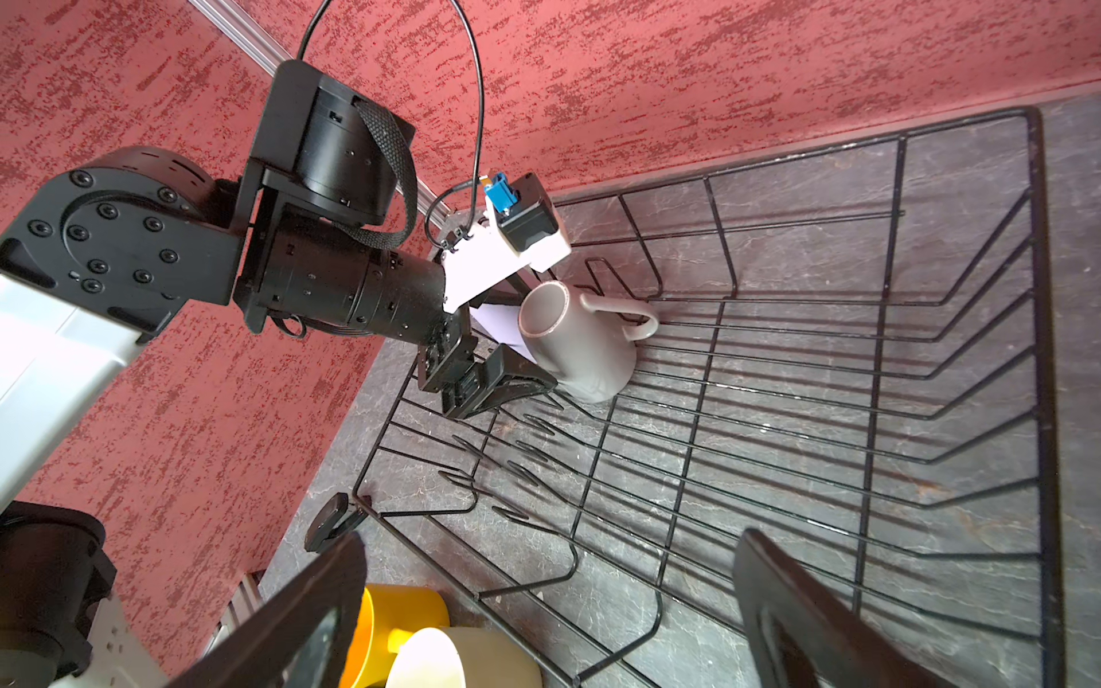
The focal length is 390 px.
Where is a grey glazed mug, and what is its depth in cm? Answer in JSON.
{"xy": [578, 340], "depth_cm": 31.4}
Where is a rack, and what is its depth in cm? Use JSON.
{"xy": [835, 407], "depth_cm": 28.6}
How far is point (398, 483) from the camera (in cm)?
53.8
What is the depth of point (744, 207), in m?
0.41
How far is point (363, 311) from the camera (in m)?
0.24
